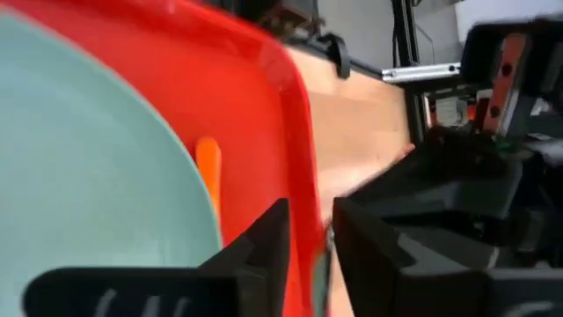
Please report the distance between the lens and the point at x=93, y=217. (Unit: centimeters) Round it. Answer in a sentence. The point at x=93, y=217 has a depth from the camera of 15cm.
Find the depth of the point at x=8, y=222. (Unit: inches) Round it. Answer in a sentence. The camera sees the point at x=8, y=222 at a depth of 5in.
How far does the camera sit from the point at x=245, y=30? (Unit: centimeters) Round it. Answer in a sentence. From the lens, the point at x=245, y=30 is about 22cm away.
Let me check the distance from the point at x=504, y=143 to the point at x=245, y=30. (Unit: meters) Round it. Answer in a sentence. The estimated distance from the point at x=245, y=30 to the point at x=504, y=143 is 0.19m.
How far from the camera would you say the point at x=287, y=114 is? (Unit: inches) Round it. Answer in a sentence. The estimated depth of the point at x=287, y=114 from the camera is 11in.
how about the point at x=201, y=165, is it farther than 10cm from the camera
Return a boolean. True
